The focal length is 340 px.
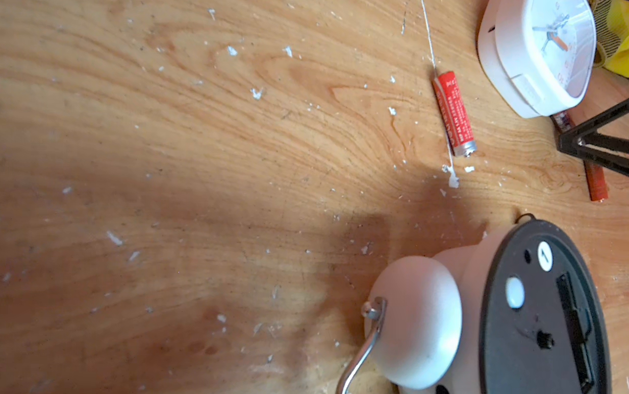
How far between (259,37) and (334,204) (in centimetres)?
7.5

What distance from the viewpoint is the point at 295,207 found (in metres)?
0.149

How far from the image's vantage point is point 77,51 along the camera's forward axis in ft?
0.394

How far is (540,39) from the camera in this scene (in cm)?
24.1

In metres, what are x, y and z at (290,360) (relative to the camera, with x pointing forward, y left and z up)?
(0.133, 0.009, -0.060)

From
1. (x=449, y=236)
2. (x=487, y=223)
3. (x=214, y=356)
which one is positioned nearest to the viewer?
(x=214, y=356)

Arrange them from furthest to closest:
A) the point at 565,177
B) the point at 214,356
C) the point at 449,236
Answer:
1. the point at 565,177
2. the point at 449,236
3. the point at 214,356

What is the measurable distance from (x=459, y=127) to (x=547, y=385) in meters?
0.136

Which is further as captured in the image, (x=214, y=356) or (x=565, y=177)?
(x=565, y=177)

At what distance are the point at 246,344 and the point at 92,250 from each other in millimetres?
57

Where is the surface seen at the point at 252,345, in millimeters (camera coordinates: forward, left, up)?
(127, 23, -52)

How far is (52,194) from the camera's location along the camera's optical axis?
4.26 inches

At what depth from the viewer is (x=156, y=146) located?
126 millimetres

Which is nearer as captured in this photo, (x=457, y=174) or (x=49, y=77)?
(x=49, y=77)

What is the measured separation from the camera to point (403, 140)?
0.634 ft

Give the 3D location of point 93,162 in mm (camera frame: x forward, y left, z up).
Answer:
(115, 68, 9)

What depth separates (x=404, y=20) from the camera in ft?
0.703

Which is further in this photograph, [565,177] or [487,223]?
[565,177]

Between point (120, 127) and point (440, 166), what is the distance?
16.5 cm

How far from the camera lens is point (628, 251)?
0.356m

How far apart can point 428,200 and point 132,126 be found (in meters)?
0.147

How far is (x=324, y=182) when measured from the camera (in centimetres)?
15.9
